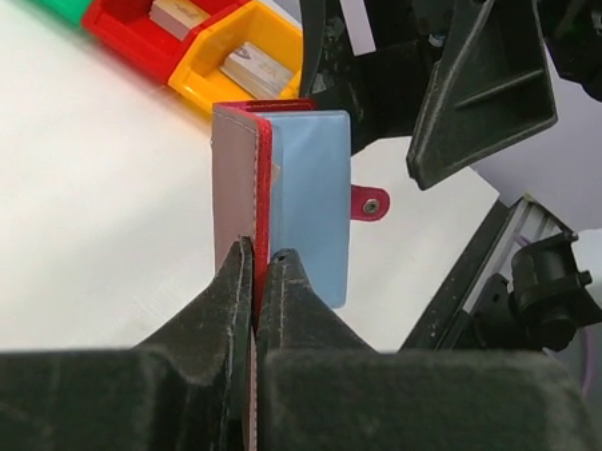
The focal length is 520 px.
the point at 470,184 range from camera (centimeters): 77.4
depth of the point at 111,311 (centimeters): 42.8
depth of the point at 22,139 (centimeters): 48.4
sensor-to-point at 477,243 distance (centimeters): 70.0
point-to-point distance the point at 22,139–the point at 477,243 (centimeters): 55.3
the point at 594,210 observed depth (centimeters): 76.6
